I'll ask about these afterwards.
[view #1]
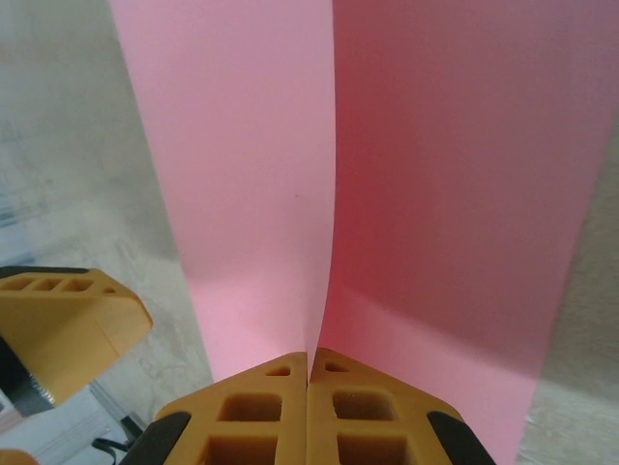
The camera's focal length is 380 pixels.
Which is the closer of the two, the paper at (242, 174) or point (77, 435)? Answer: the paper at (242, 174)
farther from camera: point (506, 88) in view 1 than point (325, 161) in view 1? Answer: no
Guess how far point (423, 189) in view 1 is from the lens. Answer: approximately 0.086 m
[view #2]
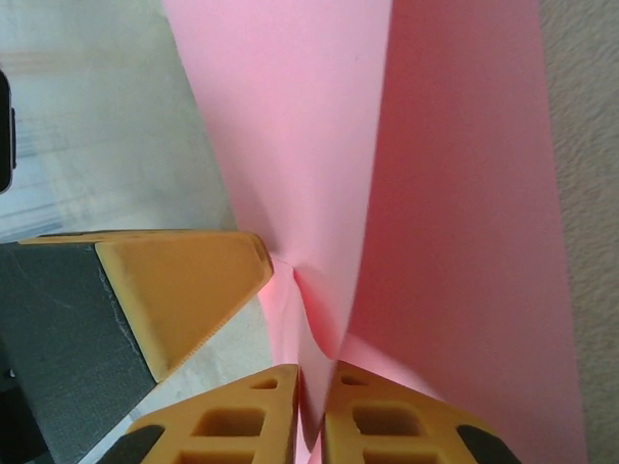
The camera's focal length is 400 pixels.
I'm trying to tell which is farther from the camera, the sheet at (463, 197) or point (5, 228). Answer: point (5, 228)
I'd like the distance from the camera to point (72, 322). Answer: approximately 0.092 m
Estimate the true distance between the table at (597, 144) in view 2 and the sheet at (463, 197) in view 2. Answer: approximately 0.021 m
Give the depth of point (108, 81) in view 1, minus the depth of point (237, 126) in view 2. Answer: 0.053 m
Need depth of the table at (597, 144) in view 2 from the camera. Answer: approximately 0.052 m
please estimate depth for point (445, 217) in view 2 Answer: approximately 0.074 m
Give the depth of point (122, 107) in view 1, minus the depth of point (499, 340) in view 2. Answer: 0.099 m
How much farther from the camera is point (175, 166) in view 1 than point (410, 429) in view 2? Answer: 0.088 m
